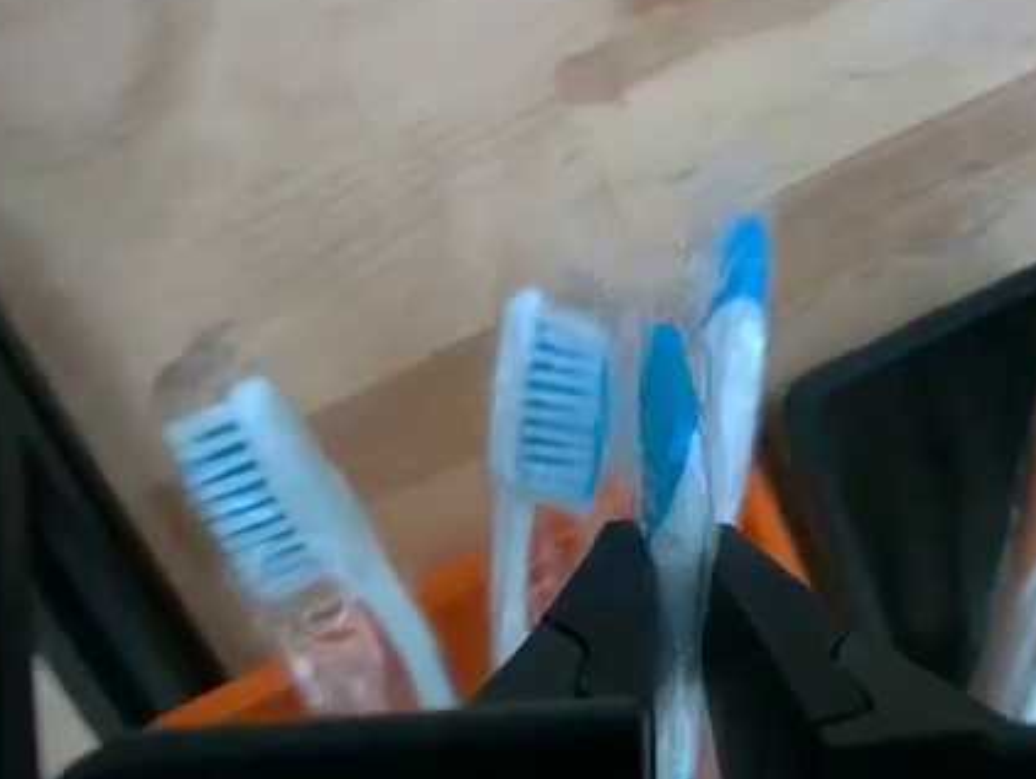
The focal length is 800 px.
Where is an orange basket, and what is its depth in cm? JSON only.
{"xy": [259, 699], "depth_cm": 12.5}
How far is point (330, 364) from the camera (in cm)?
18.2
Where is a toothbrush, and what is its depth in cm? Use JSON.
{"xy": [553, 347], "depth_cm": 11.6}
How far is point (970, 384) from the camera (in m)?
0.211
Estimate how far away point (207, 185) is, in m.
0.172
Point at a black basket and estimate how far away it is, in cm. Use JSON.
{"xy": [907, 418], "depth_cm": 20.9}
